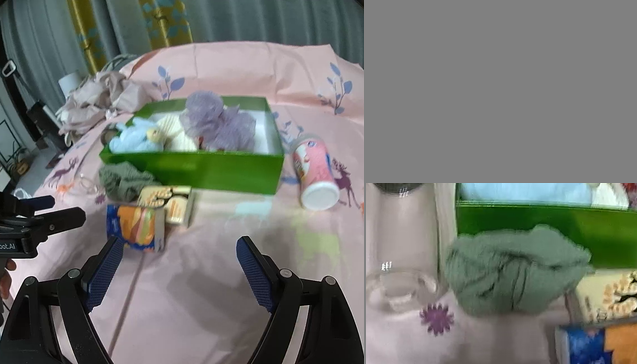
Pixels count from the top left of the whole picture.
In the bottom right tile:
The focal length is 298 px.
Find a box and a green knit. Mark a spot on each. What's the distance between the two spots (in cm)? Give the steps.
Box: pixel (599, 242), depth ≈ 21.5 cm
Green knit: pixel (513, 276), depth ≈ 19.8 cm
Gap across the image ≈ 6.7 cm
Depth gap = 21.5 - 19.8 = 1.7 cm
Straight-line distance = sqrt(gap across the image^2 + depth gap^2) = sqrt(6.7^2 + 1.7^2) = 6.9 cm
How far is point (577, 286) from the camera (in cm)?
20.5
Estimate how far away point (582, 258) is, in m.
0.194
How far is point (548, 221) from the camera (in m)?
0.188
